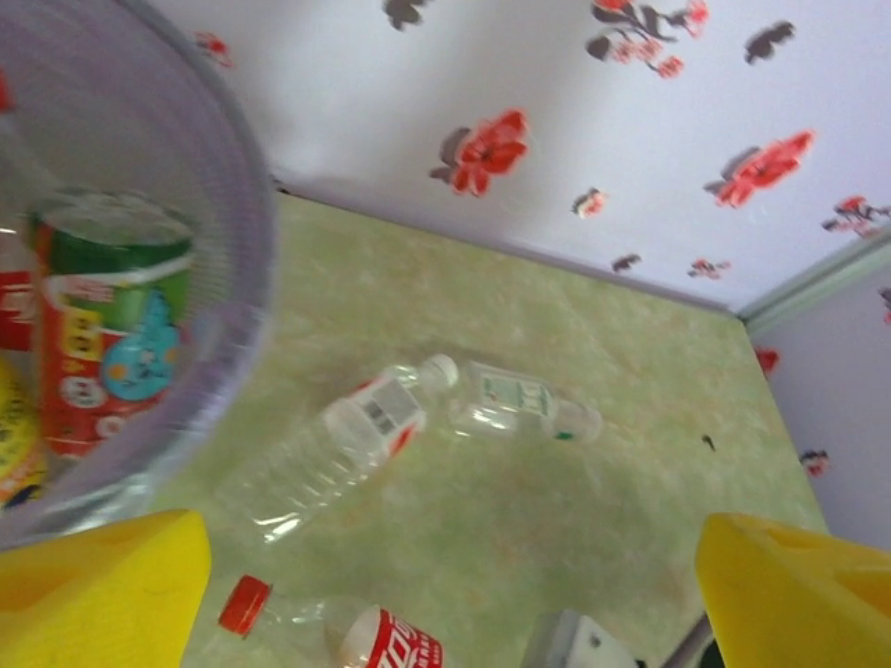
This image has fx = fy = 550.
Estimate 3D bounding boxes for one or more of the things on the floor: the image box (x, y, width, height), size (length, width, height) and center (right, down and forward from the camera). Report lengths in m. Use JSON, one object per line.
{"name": "clear plastic bottle", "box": [214, 355, 244, 189], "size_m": [0.213, 0.062, 0.062], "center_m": [-0.069, 0.082, 0.440]}
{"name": "clear plastic bottle", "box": [448, 362, 155, 81], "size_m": [0.162, 0.042, 0.059], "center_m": [0.076, 0.079, 0.533]}

